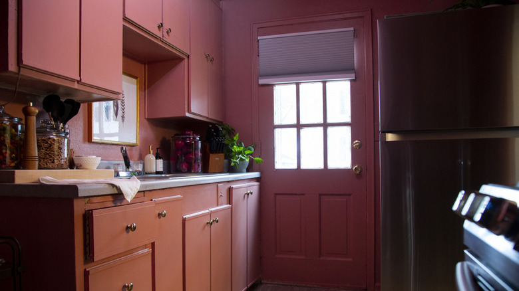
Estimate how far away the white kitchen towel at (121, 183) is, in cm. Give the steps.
Opposite edges: (39, 182), (140, 181)
Physical span ~ 35.9 cm
Span in the image = sqrt((140 - 39)**2 + (182 - 181)**2) = 101 px
Focal length ~ 350 px
Distance from the camera = focal length * physical span / span in the image = 350 * 35.9 / 101 = 124.4 cm
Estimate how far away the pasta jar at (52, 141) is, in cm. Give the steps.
Opposite edges: (49, 119), (49, 169)
Physical span ~ 19.4 cm
Span in the image = 169 - 119 = 50 px
Distance from the camera = focal length * physical span / span in the image = 350 * 19.4 / 50 = 135.8 cm
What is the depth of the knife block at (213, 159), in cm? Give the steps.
Opposite edges: (205, 142), (205, 172)
Physical span ~ 23.8 cm
Span in the image = 172 - 142 = 30 px
Distance from the camera = focal length * physical span / span in the image = 350 * 23.8 / 30 = 277.7 cm
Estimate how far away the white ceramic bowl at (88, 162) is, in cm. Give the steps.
Opposite edges: (73, 160), (100, 160)
Physical span ~ 11.7 cm
Span in the image = 100 - 73 = 27 px
Distance from the camera = focal length * physical span / span in the image = 350 * 11.7 / 27 = 151.7 cm
